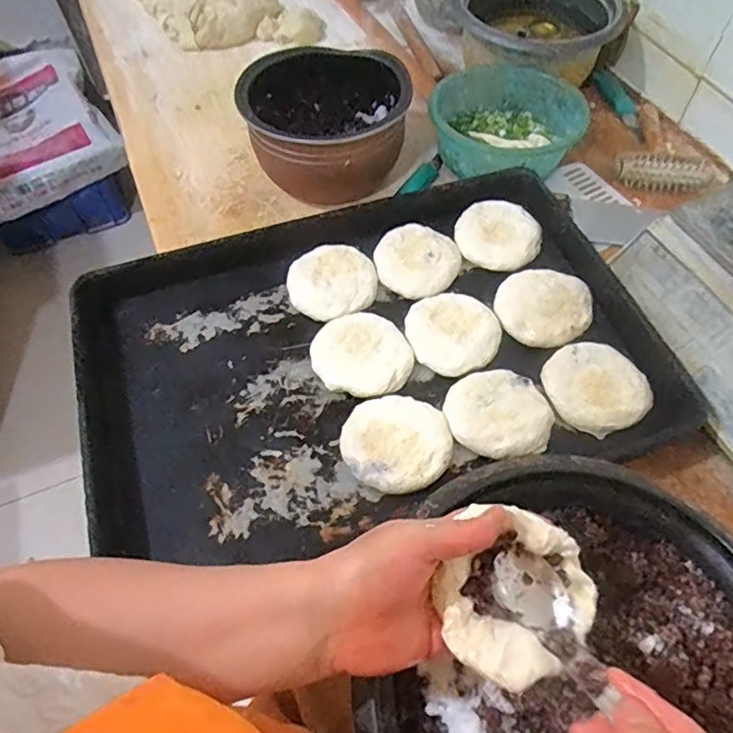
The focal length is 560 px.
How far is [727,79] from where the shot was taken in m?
0.773

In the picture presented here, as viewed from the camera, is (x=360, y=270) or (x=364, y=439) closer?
(x=364, y=439)

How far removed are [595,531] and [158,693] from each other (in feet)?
1.103

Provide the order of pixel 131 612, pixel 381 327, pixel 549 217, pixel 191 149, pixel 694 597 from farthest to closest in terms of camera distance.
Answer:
pixel 191 149
pixel 549 217
pixel 381 327
pixel 694 597
pixel 131 612

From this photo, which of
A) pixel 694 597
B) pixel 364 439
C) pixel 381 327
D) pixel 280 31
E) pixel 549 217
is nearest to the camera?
pixel 694 597

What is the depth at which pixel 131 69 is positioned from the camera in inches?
46.03

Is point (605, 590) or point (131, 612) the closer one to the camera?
point (131, 612)

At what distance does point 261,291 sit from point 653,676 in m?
0.551

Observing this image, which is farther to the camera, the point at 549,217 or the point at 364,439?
the point at 549,217

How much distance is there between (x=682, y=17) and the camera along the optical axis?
809 mm

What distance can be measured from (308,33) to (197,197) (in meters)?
0.476

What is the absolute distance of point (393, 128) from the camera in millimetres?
749

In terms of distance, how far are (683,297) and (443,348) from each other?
0.264 metres

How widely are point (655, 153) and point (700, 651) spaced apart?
67.6 cm

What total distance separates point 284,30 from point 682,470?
1034 millimetres

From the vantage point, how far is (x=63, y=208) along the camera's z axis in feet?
7.804

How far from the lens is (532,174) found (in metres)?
0.737

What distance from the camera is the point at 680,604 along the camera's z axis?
15.89 inches

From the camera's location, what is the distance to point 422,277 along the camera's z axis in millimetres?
691

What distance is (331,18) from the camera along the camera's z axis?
1.112 meters

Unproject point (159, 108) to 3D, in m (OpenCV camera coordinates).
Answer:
(-0.374, -0.467, 1.015)

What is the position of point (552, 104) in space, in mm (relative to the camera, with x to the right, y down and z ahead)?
(278, -390, 836)

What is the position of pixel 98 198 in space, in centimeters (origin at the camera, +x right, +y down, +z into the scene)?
(-113.8, -71.3, 238.3)
